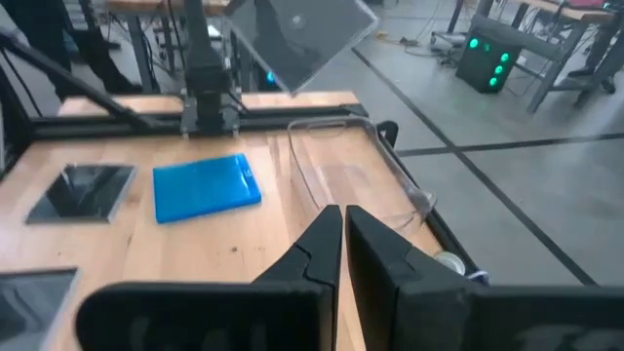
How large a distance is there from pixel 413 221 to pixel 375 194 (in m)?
0.089

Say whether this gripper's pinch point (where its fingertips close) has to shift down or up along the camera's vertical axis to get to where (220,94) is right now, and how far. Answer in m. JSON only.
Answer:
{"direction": "up", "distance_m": 0.189}

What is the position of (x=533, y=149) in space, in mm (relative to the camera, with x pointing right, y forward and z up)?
(1833, 2569, 196)

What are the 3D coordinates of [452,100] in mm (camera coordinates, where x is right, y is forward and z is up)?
(1426, 3157, 732)

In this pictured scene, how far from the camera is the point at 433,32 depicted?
4517 mm

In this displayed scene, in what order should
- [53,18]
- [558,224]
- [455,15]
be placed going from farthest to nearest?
[455,15] → [558,224] → [53,18]

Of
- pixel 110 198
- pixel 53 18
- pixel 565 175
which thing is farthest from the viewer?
pixel 565 175

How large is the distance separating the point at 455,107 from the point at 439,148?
33.59 inches

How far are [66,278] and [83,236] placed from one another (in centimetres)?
7.5

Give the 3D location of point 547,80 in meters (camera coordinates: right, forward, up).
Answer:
(2.252, 2.969, 0.887)

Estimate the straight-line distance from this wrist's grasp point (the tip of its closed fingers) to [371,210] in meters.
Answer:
0.474

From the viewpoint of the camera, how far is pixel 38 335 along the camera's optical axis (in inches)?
13.96

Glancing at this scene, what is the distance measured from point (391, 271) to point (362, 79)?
3479 millimetres

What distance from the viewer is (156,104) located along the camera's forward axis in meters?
0.775

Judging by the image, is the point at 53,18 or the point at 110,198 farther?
the point at 53,18

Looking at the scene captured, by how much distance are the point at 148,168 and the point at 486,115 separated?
3.140 metres

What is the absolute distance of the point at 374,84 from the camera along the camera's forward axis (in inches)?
128.69

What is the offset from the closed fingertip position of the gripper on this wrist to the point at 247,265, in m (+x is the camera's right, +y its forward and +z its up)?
(-0.104, 0.347, -0.115)

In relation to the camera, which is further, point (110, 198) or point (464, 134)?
point (464, 134)

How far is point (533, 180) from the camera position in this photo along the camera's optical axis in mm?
2234

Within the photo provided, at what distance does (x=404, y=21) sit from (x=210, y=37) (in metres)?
5.112

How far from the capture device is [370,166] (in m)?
0.672

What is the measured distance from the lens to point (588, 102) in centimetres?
342.3

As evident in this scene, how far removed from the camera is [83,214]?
1.615 ft

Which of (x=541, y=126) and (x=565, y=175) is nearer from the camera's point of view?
(x=565, y=175)

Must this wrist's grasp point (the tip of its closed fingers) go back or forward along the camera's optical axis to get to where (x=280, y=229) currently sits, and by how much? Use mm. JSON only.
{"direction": "forward", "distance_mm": 407}

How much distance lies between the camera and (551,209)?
2.007 m
